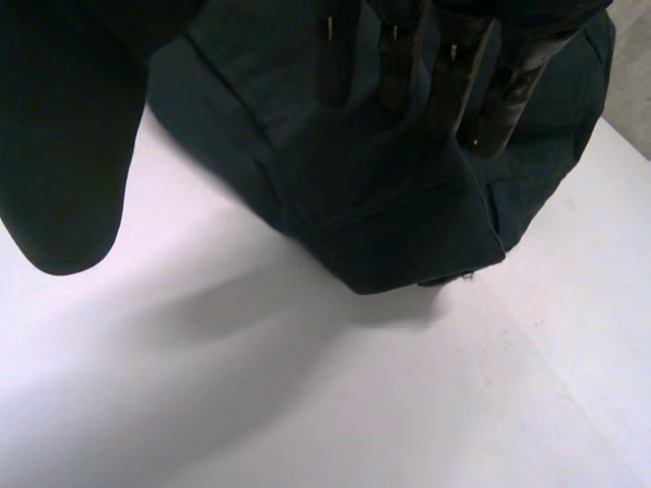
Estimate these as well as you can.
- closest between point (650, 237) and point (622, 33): Point (650, 237)
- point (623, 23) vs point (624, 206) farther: Point (623, 23)
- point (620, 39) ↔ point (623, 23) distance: 0.021 m
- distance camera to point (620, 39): 0.608 m
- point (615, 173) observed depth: 0.563 m
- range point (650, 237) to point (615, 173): 0.110 m
